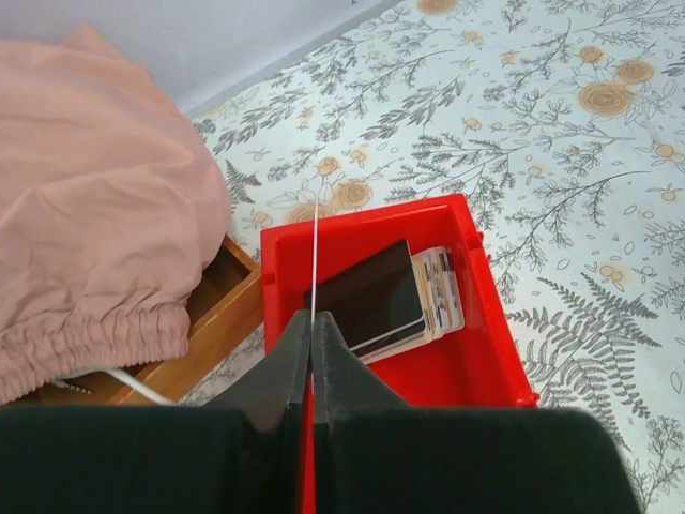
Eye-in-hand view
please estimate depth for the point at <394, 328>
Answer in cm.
25.5 centimetres
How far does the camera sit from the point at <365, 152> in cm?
39.3 centimetres
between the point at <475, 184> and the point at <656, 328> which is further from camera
the point at <475, 184>
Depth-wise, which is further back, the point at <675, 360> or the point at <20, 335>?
the point at <675, 360>
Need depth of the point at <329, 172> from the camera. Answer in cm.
38.7 centimetres
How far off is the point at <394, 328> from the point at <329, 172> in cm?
17.6 centimetres
